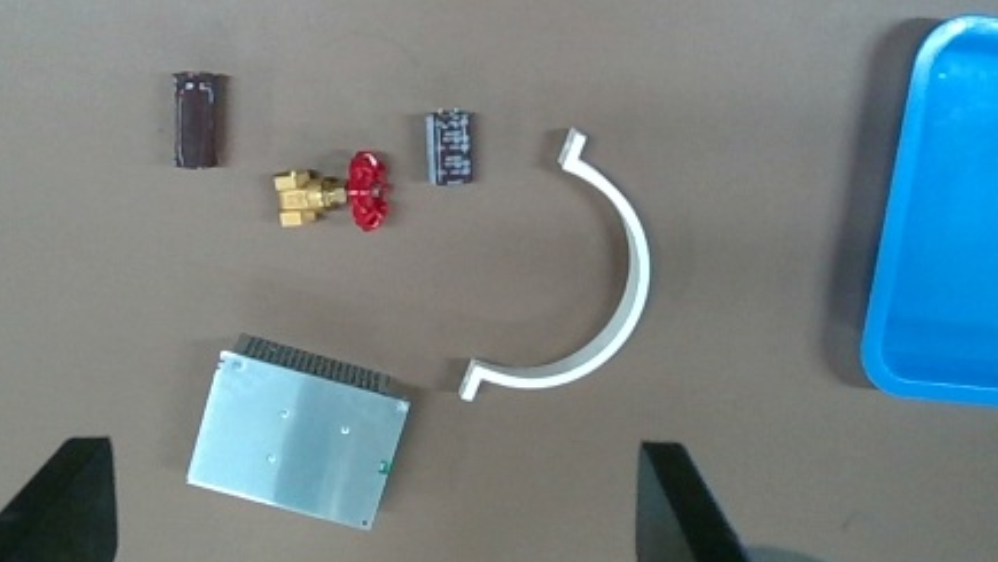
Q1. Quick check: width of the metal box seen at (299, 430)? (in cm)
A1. Roughly 12.9 cm

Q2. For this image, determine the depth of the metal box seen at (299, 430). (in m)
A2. Roughly 0.594 m

